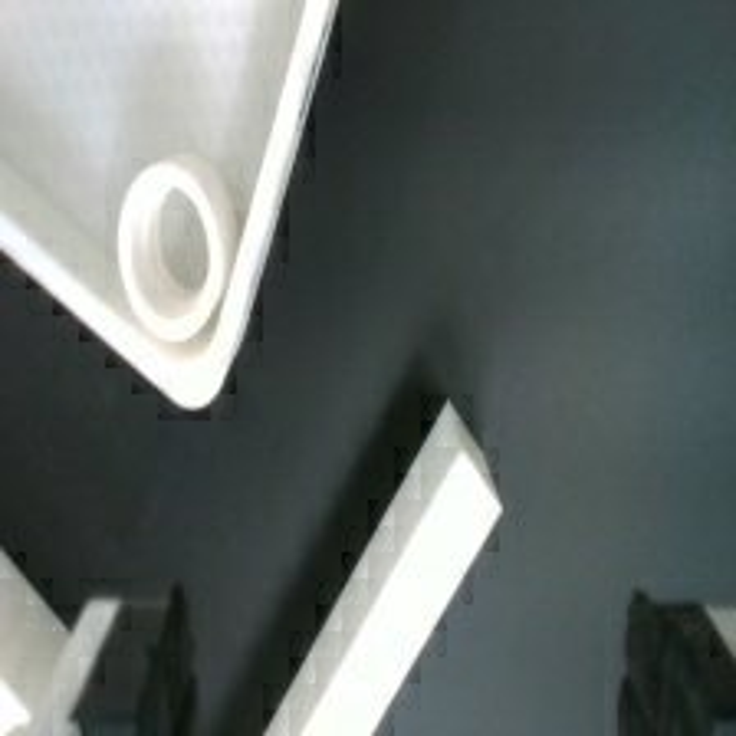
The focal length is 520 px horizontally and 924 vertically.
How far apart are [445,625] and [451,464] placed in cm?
6.1

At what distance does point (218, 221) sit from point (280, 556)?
87 mm

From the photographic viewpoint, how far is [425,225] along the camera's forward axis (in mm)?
199

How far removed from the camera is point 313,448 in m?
0.212

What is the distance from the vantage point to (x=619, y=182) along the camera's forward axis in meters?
0.199

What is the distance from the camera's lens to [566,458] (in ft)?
0.711

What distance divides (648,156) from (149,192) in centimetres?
18.0

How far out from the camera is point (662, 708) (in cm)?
7.7

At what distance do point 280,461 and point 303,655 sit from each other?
0.170 ft

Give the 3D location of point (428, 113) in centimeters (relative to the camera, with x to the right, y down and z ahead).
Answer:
(2.1, -5.2, 19.3)

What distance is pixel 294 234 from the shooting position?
0.648 feet

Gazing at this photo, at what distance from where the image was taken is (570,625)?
0.230 metres

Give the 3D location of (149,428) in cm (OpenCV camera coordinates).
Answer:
(-8.9, 1.5, 20.7)

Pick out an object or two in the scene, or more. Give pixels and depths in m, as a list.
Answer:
- white bar (422,543): 0.189 m

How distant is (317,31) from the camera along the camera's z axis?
15.8 cm
